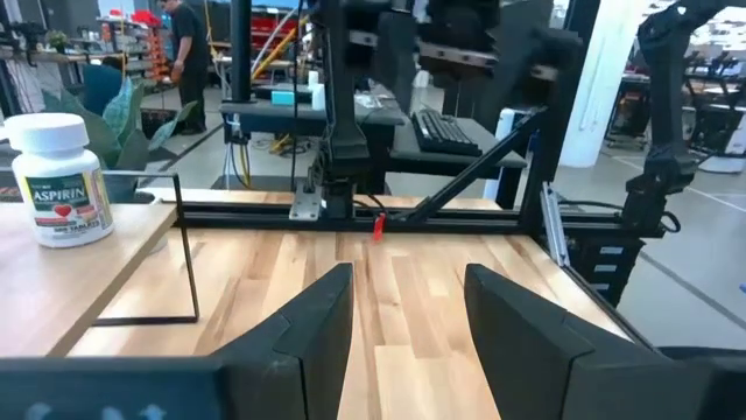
<question>How far off are the gripper fingertips from the aspirin bottle?</question>
<answer>About 28.7 cm.</answer>
